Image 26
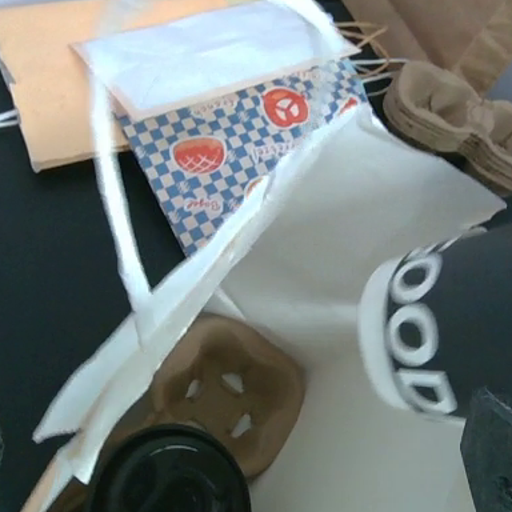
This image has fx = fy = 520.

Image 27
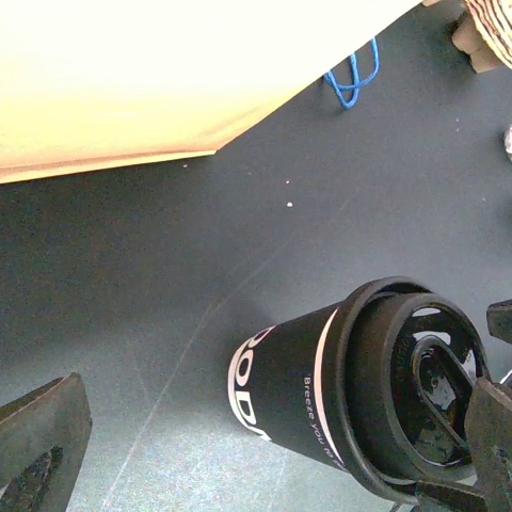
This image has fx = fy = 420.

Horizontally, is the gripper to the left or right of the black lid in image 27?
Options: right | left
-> left
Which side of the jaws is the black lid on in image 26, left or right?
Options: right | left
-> left
